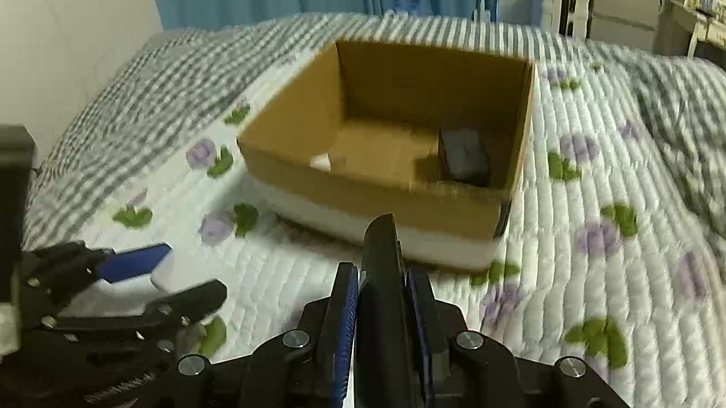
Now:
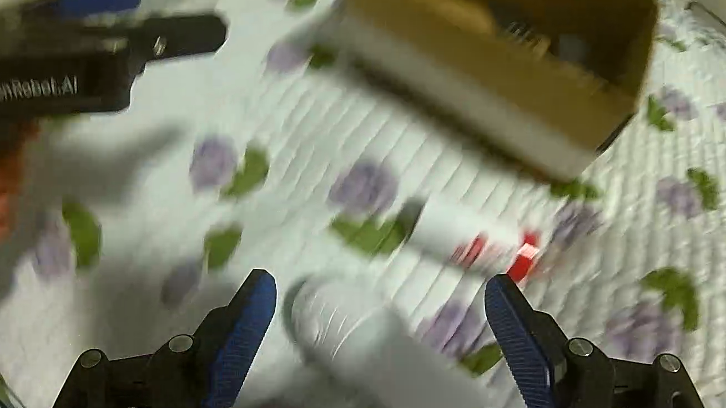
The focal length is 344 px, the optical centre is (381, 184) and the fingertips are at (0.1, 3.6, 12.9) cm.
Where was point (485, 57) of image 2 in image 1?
[373, 199]
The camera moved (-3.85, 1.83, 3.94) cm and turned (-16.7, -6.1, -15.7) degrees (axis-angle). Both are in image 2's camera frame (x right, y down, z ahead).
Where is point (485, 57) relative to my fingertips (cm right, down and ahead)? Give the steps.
Same point in image 1: (373, 199)
Lens distortion: too large to triangulate
Estimated depth: about 18.9 cm
Right of the camera: about 6.3 cm
Down from the camera: about -7.7 cm
From the fingertips = (right, down, depth) - fingertips = (6.3, -7.7, 18.9) - (0.1, 3.6, 12.9) = (6.2, -11.3, 6.0) cm
Would closing now pinch that exact spot? no
